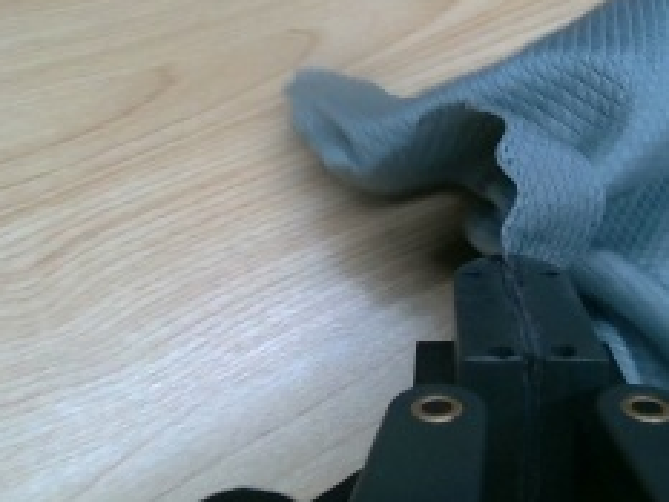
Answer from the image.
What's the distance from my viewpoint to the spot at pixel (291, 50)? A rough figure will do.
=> Roughly 7 inches
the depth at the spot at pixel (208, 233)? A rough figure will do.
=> Roughly 6 inches
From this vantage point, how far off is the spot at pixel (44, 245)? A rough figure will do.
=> Roughly 6 inches
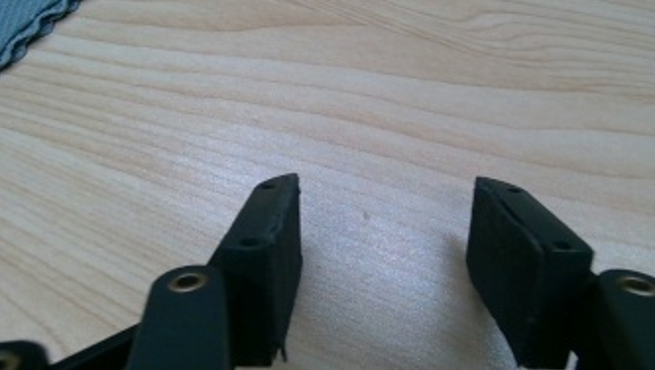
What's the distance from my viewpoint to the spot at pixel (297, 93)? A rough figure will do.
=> Roughly 5 inches
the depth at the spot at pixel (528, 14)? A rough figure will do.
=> Roughly 6 inches
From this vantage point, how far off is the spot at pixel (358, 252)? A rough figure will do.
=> Roughly 4 inches
